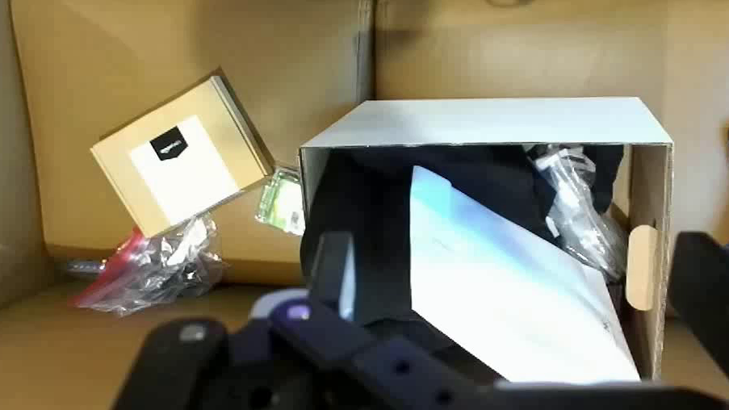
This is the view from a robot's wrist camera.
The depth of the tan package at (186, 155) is 89.3 cm.
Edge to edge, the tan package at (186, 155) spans 16.6 cm.
